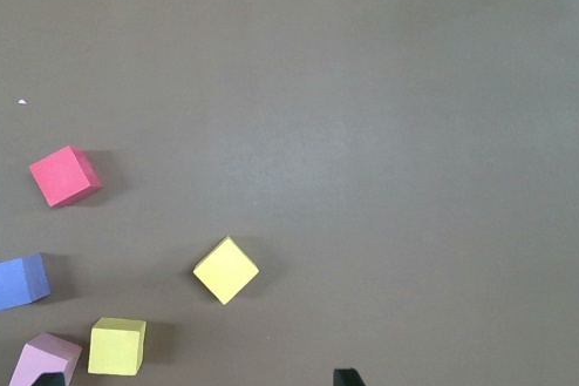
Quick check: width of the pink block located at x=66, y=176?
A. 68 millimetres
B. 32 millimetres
A
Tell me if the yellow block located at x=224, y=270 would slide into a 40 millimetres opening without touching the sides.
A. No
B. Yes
A
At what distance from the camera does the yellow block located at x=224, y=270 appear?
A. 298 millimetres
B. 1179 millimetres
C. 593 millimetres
C
